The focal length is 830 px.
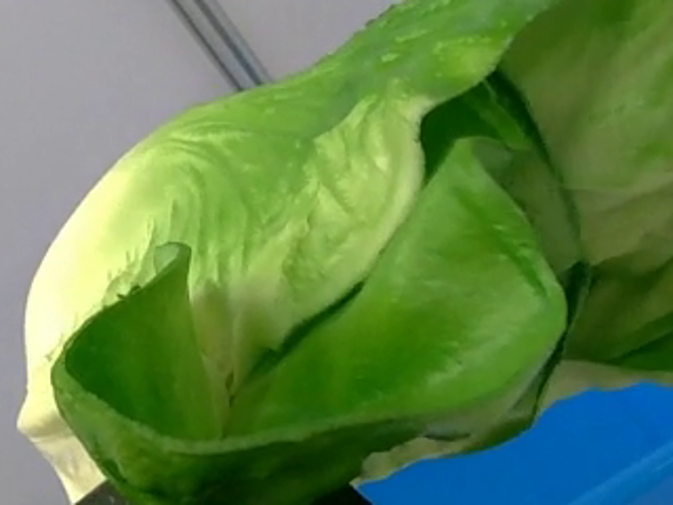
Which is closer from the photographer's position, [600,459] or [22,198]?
[600,459]

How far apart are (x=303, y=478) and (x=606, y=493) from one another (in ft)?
1.172

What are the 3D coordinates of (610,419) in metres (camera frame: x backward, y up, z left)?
(-0.594, -0.118, -0.191)

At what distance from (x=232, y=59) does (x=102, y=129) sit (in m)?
0.163

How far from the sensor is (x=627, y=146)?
121 millimetres

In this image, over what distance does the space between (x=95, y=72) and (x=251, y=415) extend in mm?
744

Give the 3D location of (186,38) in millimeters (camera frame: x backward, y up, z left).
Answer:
(-843, 218, 155)

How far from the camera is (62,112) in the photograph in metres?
0.759

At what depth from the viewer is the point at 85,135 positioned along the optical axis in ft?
2.543

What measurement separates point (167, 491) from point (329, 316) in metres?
0.028

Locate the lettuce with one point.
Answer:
(421,236)

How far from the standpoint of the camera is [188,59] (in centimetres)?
84.5

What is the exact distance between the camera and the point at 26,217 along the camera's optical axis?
0.740m

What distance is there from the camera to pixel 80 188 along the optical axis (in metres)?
0.773

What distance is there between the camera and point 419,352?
93mm

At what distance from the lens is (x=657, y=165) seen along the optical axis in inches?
4.81
